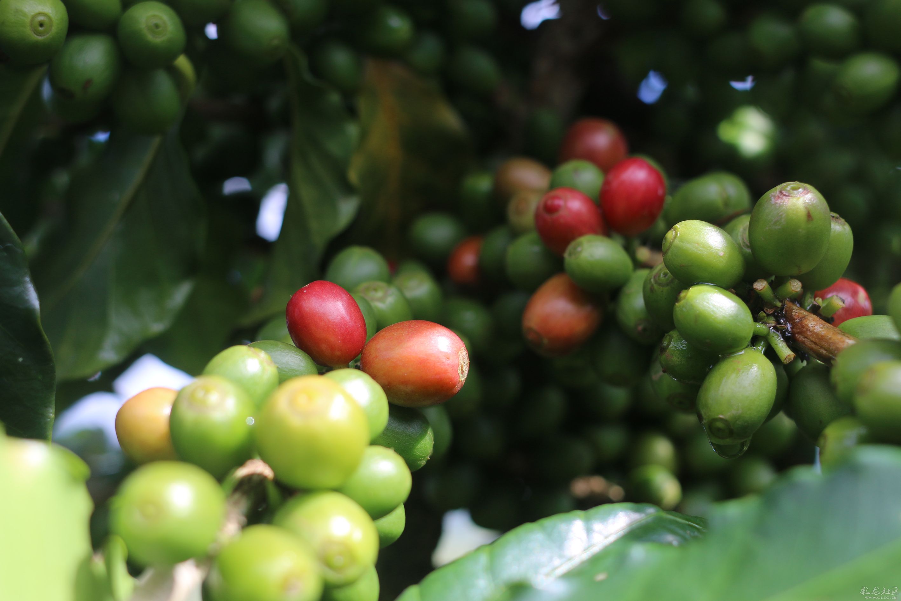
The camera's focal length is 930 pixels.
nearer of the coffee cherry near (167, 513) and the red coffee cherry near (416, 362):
The coffee cherry.
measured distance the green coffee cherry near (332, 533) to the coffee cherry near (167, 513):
1.8 cm.
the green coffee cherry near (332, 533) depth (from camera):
10.7 cm.
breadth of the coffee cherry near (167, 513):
1.3 cm.
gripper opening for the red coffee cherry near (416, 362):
1.2 cm.
